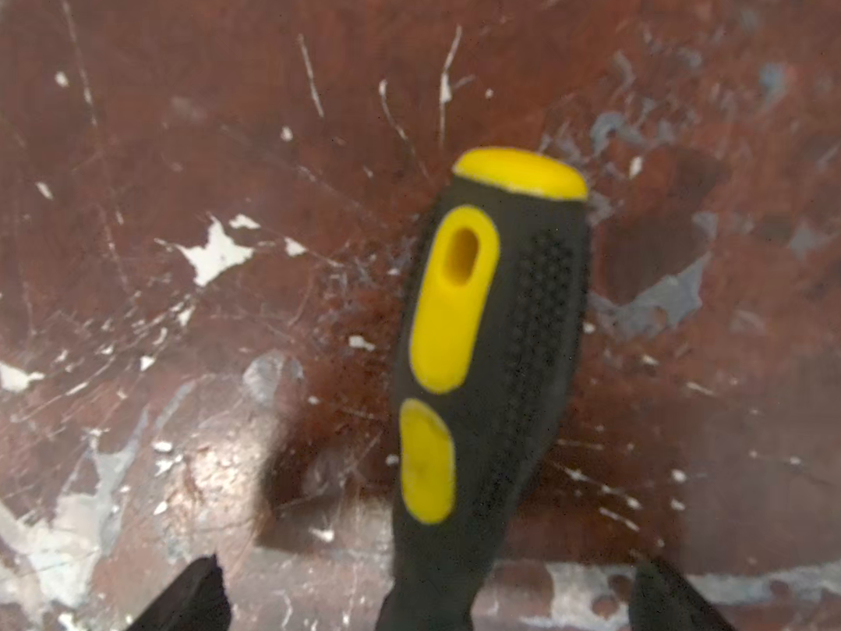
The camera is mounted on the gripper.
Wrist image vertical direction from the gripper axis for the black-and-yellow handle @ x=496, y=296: up
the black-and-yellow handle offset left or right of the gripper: 0.010 metres right
